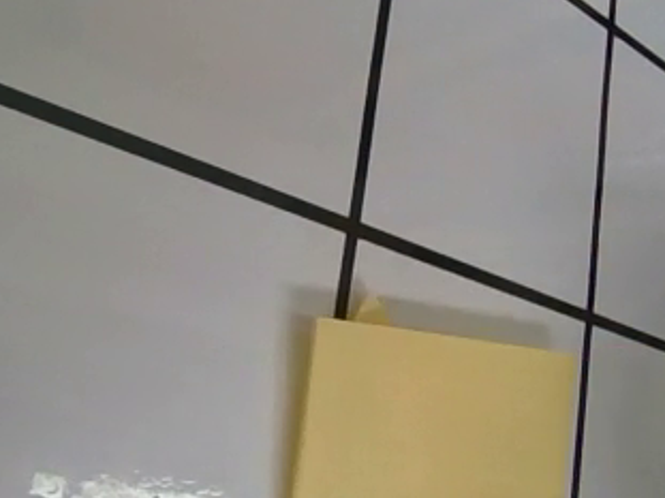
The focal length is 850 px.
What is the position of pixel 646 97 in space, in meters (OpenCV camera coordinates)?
(0.109, -0.053, 0.303)

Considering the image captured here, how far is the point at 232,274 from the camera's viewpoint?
0.182 m

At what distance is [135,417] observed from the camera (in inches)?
6.46

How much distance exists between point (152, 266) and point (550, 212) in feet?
0.448

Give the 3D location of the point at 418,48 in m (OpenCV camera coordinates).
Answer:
(0.022, -0.054, 0.228)

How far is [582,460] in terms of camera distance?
25.9 cm

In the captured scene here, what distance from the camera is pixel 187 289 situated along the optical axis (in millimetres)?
175

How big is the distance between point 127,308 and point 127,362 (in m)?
0.011

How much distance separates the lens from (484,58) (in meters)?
0.246

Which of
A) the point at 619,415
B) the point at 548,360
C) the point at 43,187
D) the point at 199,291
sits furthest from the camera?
the point at 619,415

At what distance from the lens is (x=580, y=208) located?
0.886 ft

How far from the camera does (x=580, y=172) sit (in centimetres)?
27.2

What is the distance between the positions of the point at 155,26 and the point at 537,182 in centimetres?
13.1

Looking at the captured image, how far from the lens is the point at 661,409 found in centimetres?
29.0

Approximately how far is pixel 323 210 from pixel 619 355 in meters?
0.128

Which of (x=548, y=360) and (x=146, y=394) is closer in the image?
(x=146, y=394)

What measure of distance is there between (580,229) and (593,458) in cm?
7.0

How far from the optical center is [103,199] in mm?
164

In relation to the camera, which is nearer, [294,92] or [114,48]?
[114,48]

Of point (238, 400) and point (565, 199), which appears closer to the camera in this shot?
point (238, 400)

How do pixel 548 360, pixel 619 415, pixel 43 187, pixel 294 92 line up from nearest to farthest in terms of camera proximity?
pixel 43 187 → pixel 294 92 → pixel 548 360 → pixel 619 415

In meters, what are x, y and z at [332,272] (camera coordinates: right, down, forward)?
(0.000, 0.006, 0.201)

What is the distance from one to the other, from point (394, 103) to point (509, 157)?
0.047 metres
